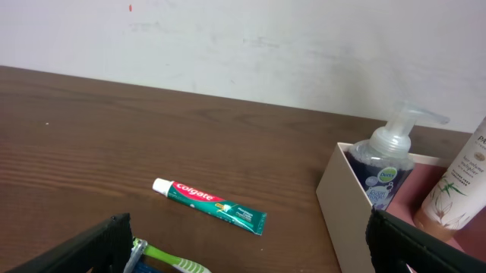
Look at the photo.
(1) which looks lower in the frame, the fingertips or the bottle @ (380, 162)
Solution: The fingertips are lower in the frame.
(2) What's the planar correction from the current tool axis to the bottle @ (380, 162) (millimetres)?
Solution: Move 158 millimeters to the right and 80 millimeters down.
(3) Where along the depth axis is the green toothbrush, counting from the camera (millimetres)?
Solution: The green toothbrush sits about 239 millimeters away.
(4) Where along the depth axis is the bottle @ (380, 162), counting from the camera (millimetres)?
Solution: The bottle @ (380, 162) sits about 284 millimeters away.
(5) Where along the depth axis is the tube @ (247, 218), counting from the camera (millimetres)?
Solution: The tube @ (247, 218) sits about 297 millimeters away.
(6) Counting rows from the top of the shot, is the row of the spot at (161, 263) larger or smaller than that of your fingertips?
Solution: The row number is larger for the spot at (161, 263).
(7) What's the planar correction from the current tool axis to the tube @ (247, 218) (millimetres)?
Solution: To line the gripper up with the tube @ (247, 218) in its own frame, it should move 3 millimeters to the right and 147 millimeters down.
